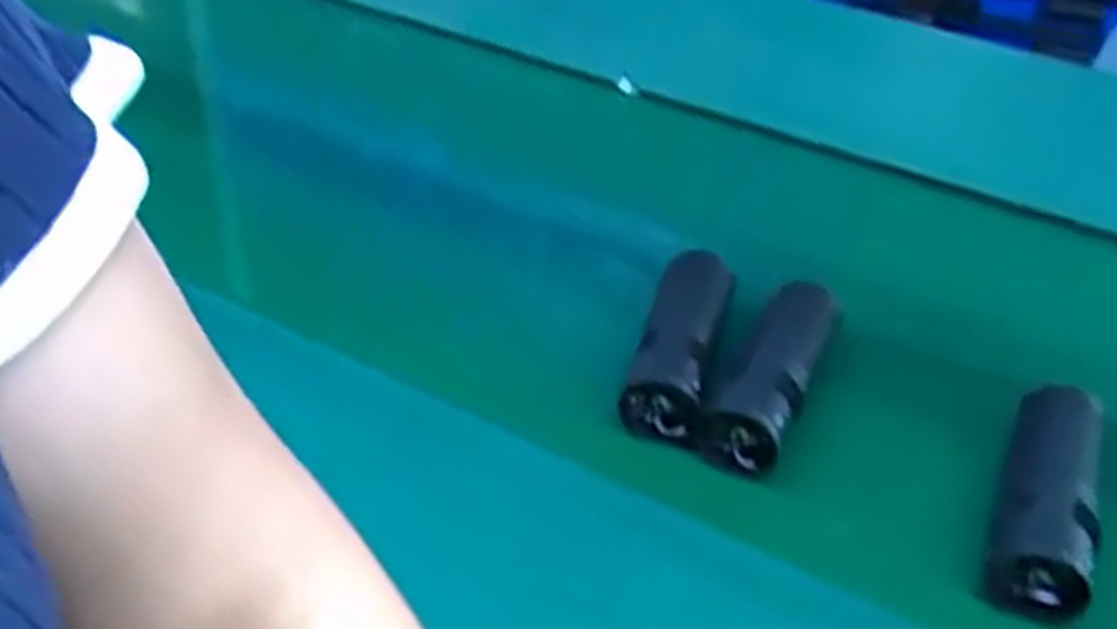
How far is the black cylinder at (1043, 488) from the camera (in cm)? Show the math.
Endpoints: (1070, 386), (1031, 617)
True size ≈ 14.3 cm
Size in pixels = √((1070 - 1031)² + (617 - 386)²) = 234 px
Focal length ≈ 1140 px
Depth = focal length × true size / size in pixels = 1140 × 14.3 / 234 = 69.7 cm
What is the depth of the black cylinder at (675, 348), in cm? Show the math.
Endpoints: (703, 250), (649, 437)
True size ≈ 13.6 cm
Size in pixels = √((703 - 649)² + (437 - 250)²) = 195 px
Depth = focal length × true size / size in pixels = 1140 × 13.6 / 195 = 79.5 cm
